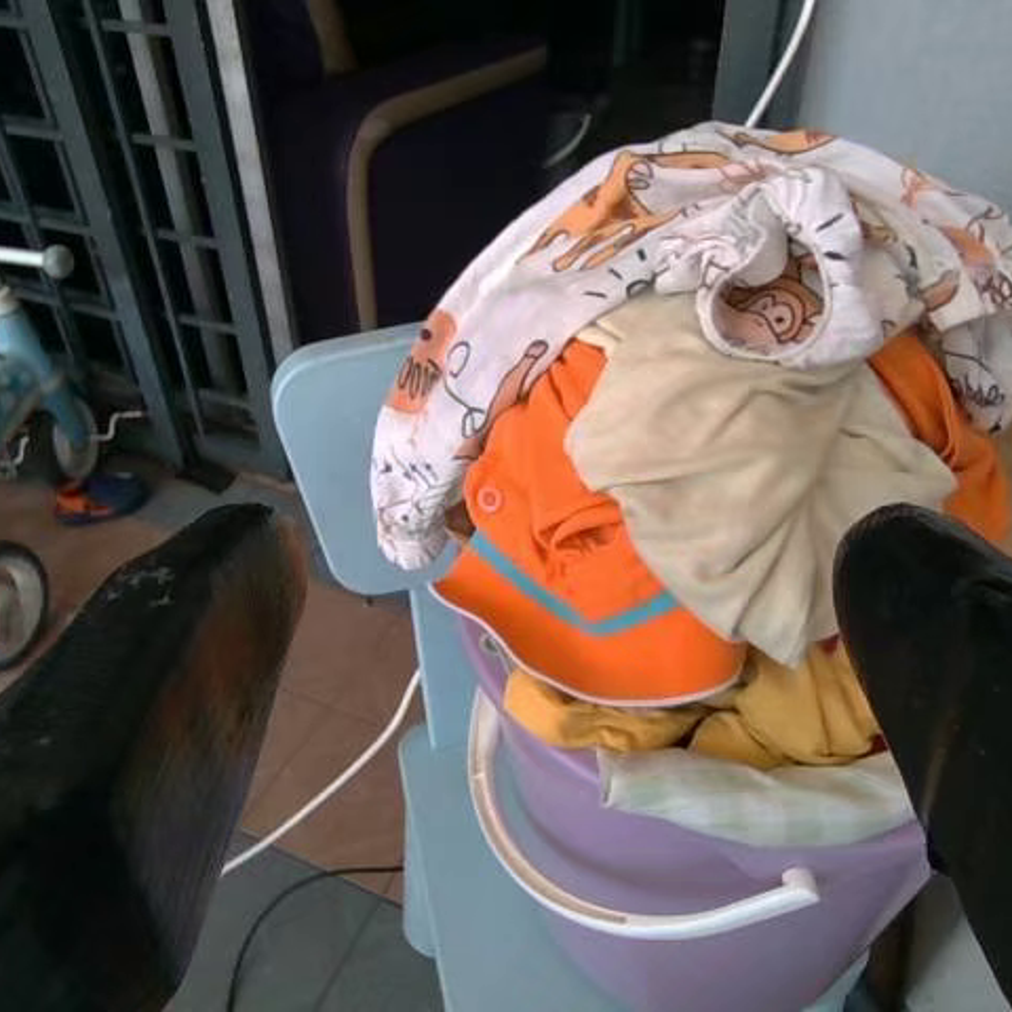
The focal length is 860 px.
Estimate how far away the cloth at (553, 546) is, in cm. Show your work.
Actual size ≈ 13.5 cm
Opposite edges: (496, 427), (630, 704)
Size in the image = sqrt((630 - 496)^2 + (704 - 427)^2) = 308 px
Distance from the camera = focal length * actual size / size in the image = 860 * 13.5 / 308 = 37.7 cm
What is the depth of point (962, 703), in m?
0.076
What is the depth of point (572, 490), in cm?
34.4
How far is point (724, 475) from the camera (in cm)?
31.0
